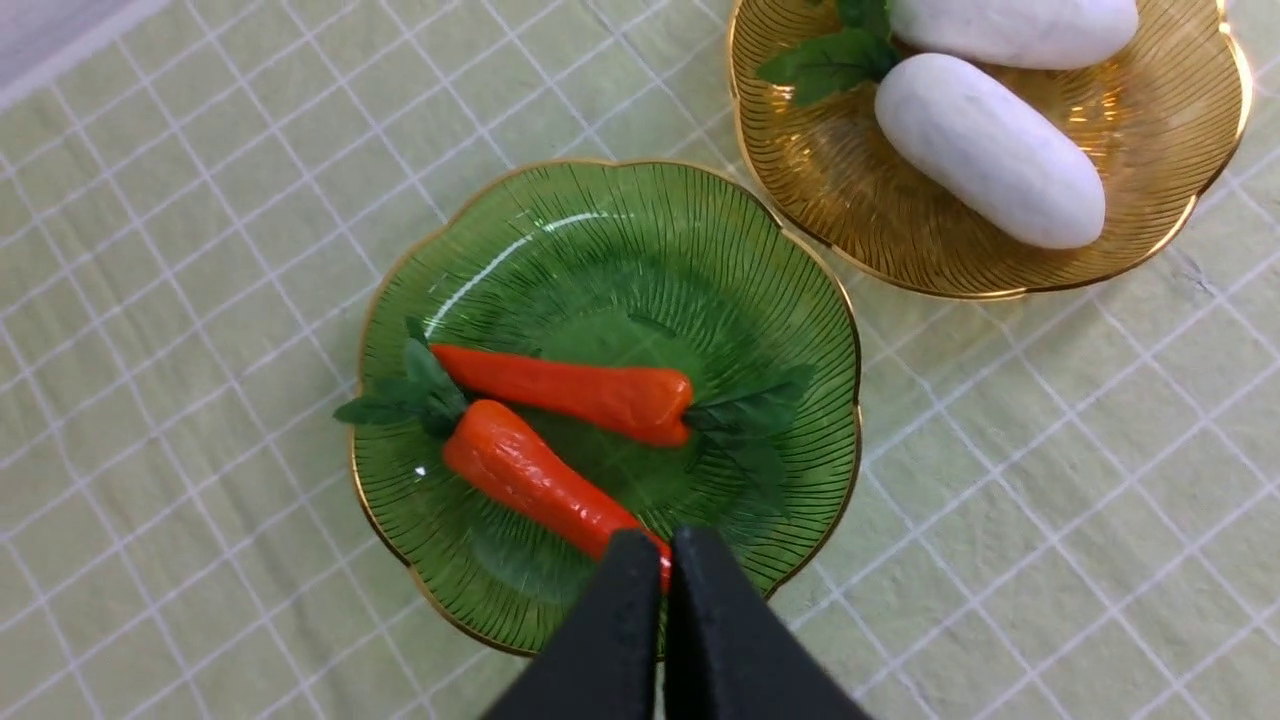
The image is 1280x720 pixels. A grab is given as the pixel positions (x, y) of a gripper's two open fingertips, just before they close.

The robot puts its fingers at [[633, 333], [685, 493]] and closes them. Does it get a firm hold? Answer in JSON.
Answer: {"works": true}

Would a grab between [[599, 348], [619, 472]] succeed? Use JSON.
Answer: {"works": true}

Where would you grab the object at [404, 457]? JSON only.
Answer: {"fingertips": [[576, 350], [629, 469]]}

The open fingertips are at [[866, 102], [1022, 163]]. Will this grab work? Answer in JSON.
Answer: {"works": false, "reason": "finger_hits_object"}

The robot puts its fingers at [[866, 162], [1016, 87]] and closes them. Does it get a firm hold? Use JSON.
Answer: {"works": true}

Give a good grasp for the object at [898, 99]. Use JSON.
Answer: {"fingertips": [[923, 222], [1037, 97]]}

